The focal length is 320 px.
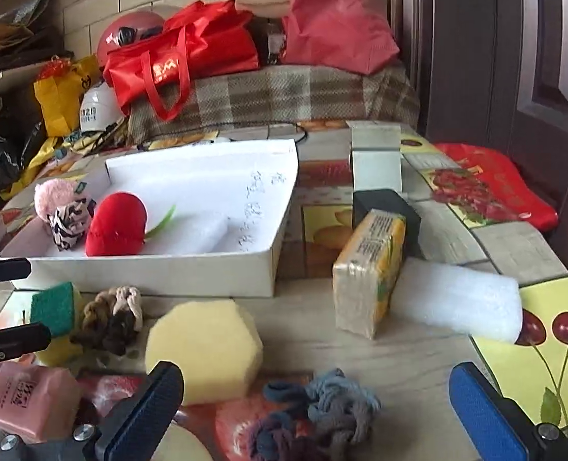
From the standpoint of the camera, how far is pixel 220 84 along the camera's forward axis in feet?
2.322

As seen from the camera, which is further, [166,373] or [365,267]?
[365,267]

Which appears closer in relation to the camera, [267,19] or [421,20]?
[421,20]

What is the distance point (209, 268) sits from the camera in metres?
0.209

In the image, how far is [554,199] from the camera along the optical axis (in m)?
0.449

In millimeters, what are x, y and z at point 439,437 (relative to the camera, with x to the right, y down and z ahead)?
(74, 99, 117)

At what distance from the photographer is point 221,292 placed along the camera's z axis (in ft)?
0.727

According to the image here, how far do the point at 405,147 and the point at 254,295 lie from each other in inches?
14.99

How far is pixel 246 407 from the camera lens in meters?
0.149

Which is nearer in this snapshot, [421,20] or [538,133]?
[538,133]

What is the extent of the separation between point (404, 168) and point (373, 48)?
369 millimetres

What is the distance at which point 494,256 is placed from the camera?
0.228m

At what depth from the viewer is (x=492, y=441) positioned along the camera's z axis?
5.9 centimetres

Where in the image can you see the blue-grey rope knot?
[320, 425]

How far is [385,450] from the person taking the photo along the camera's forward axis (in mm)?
118

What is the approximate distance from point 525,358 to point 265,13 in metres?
0.918

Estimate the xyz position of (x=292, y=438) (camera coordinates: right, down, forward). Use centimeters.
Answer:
(0.2, 7.7, 10.1)

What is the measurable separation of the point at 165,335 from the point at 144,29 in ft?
3.079
